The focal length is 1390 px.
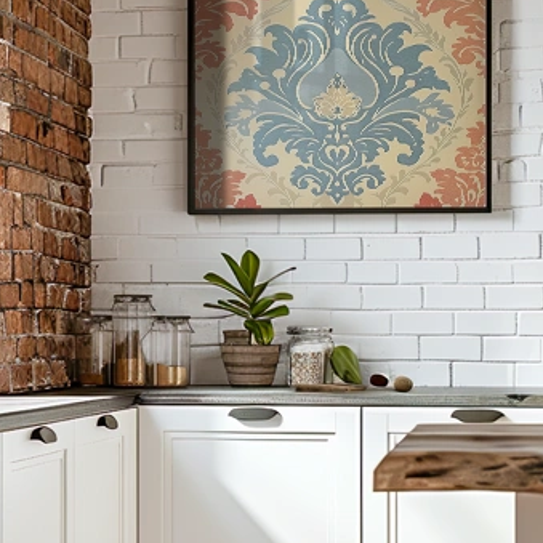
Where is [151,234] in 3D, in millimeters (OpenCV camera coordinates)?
(-389, -119, 4510)

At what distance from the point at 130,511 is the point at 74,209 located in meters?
1.04

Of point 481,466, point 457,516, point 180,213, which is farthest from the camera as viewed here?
point 180,213

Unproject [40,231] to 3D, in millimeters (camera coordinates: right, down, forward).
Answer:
(-663, -115, 4002)

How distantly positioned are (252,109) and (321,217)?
40 cm

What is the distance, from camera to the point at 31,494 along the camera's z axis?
304 centimetres

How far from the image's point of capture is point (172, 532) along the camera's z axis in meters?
3.89

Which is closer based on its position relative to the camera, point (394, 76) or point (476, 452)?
point (476, 452)

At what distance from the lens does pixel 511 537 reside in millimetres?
3808

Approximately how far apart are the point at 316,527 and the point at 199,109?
4.63ft

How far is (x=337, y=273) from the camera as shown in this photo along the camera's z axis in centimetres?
442

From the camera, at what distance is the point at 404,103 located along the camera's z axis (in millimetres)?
4371

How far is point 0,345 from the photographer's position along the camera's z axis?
360 centimetres

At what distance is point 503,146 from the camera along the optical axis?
438 cm

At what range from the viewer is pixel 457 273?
437cm

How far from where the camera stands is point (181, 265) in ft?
14.7

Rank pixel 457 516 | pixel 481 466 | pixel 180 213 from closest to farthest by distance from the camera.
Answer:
pixel 481 466, pixel 457 516, pixel 180 213

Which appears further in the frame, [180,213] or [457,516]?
[180,213]

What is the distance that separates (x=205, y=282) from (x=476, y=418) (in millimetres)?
1092

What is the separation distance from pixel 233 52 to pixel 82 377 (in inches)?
44.6

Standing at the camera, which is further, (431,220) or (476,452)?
(431,220)

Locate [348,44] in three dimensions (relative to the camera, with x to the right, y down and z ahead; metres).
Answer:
(0.24, -0.71, 4.40)

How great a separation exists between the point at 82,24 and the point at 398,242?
48.3 inches
